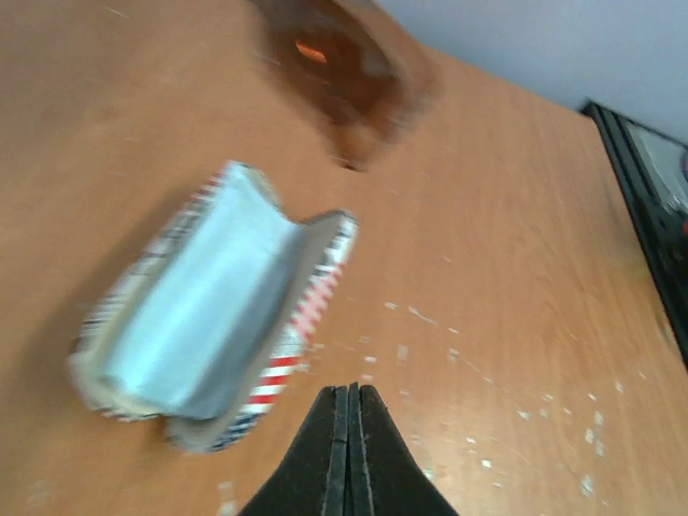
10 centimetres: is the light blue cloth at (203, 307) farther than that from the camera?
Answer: Yes.
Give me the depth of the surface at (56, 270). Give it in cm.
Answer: 23.4
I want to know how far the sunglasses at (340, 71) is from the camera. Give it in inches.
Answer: 5.6
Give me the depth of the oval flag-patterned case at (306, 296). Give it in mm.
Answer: 214
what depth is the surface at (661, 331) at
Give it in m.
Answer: 0.371
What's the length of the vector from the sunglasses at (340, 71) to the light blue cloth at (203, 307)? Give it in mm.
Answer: 144
